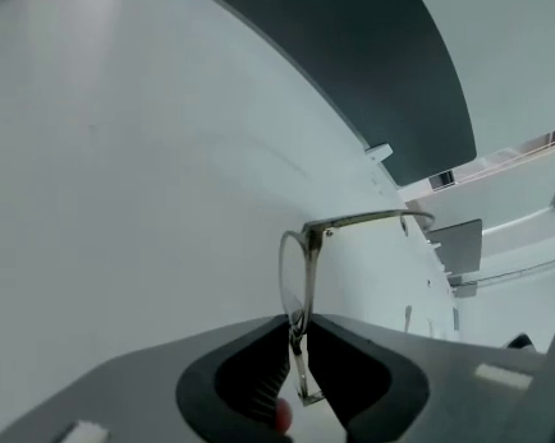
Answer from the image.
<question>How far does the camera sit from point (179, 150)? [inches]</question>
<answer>Close to 5.7 inches.</answer>
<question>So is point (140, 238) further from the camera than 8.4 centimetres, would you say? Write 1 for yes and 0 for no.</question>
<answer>1</answer>
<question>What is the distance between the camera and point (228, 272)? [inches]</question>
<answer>5.6 inches from the camera.</answer>
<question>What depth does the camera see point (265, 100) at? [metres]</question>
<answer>Roughly 0.231 metres from the viewpoint.</answer>
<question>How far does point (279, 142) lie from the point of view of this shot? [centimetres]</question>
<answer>Its depth is about 22.5 centimetres.</answer>
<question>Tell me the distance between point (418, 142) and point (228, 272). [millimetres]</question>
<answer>Somewhere around 470 millimetres.</answer>
